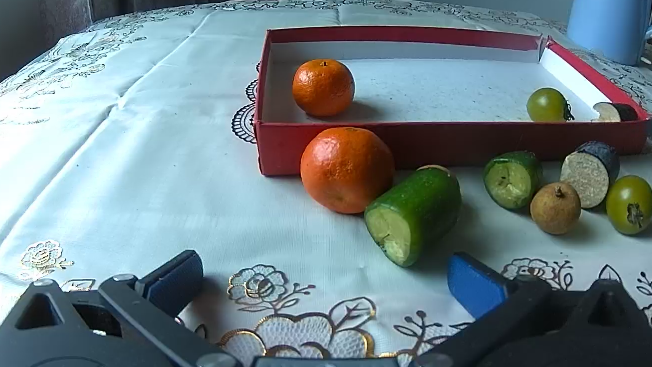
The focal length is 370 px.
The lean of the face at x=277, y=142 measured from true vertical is 0°.
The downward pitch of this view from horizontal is 39°.
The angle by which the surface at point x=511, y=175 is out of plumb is 11°.
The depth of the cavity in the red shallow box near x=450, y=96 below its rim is 3 cm.
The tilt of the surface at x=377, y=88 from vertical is 90°.
